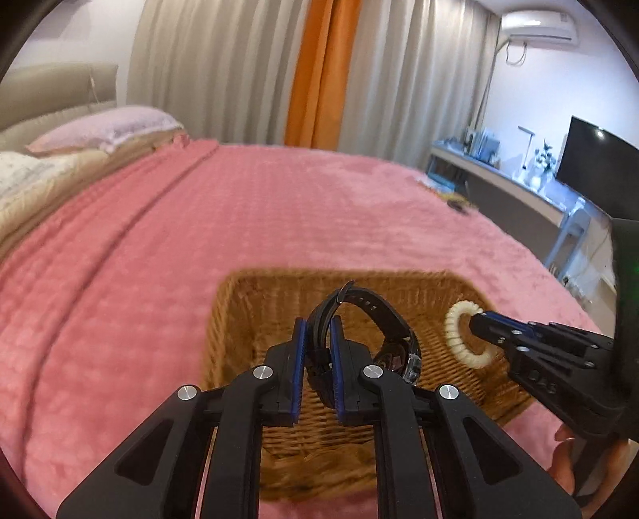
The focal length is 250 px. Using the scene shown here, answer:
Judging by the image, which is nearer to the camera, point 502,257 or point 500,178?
point 502,257

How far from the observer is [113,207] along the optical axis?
1.252ft

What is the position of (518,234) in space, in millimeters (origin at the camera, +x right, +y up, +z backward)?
(1462, 222, -1358)

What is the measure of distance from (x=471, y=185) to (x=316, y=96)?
156.8cm

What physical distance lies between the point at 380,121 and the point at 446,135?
673 millimetres

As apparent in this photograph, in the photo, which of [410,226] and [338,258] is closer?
[338,258]

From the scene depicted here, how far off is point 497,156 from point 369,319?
2.289 meters

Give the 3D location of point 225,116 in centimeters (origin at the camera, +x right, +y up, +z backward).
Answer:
(-69.7, 110.3, -149.5)

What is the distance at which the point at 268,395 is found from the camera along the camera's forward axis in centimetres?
7.0

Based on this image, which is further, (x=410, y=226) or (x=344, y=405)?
(x=410, y=226)

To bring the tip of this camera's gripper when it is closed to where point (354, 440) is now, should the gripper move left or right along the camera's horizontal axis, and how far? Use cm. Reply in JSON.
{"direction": "right", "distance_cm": 2.8}

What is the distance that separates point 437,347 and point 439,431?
0.221m

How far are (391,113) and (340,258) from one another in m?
1.869

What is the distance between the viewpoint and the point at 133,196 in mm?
438

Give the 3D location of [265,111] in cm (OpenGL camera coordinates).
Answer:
(-39.3, 111.5, -152.1)

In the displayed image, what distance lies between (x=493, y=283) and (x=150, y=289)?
1.877 ft

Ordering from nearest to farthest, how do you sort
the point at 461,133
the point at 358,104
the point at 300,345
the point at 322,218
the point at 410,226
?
the point at 300,345, the point at 322,218, the point at 410,226, the point at 358,104, the point at 461,133

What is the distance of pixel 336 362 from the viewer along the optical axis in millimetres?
86

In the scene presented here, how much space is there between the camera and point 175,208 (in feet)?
1.455

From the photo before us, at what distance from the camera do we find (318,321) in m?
0.119

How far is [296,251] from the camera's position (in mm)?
377

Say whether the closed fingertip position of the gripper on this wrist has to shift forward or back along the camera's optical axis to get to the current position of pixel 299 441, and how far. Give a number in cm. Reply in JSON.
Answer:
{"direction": "forward", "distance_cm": 2.2}

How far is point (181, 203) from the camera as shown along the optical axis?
464 millimetres

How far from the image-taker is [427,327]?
0.890 feet

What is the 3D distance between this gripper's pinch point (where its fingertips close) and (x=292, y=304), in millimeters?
113

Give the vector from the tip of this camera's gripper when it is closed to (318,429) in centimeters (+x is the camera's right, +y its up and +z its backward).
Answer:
(-0.1, -9.6, -3.2)

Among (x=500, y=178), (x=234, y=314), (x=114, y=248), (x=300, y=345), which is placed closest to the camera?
(x=300, y=345)
